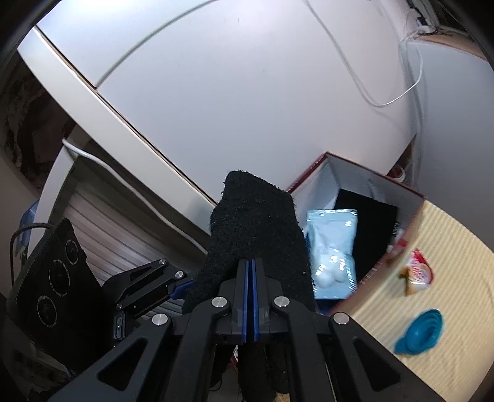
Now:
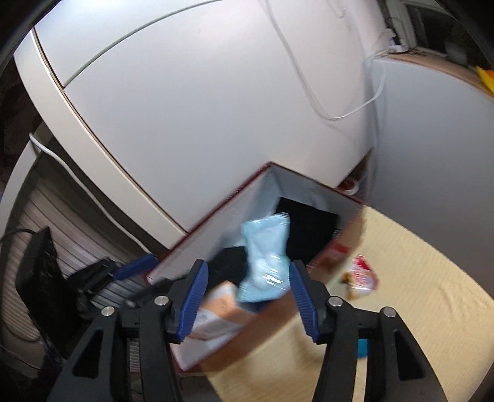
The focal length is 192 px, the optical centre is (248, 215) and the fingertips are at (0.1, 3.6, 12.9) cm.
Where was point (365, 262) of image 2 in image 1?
[421, 256]
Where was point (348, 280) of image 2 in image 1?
[408, 275]
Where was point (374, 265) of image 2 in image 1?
[428, 259]
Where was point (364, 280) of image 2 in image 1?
[420, 274]
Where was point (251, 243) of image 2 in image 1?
[315, 235]
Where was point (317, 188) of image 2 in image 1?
[376, 179]
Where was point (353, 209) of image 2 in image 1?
[413, 202]
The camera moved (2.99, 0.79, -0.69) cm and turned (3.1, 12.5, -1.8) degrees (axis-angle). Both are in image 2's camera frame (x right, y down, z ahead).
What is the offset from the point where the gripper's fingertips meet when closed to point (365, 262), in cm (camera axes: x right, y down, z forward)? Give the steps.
Same point in image 1: (421, 256)
Lens distortion: too large to triangulate
Depth ≈ 24.3 cm
Right of the camera ≈ 17.7 cm
Down from the camera ≈ 7.2 cm
Offset = (right, down, depth) - fingertips = (17.7, 7.2, 24.3) - (0.1, 3.6, 12.9) = (17.6, 3.6, 11.4) cm
Between the fingers? no
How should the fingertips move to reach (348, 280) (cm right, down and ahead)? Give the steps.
Same point in image 1: (408, 275)
Lens distortion: too large to triangulate
Depth ≈ 22.9 cm
Right of the camera ≈ 14.0 cm
Down from the camera ≈ 9.1 cm
Offset = (right, down, depth) - fingertips = (14.0, 9.1, 22.9) - (0.1, 3.6, 12.9) = (13.9, 5.5, 10.0) cm
Between the fingers? no
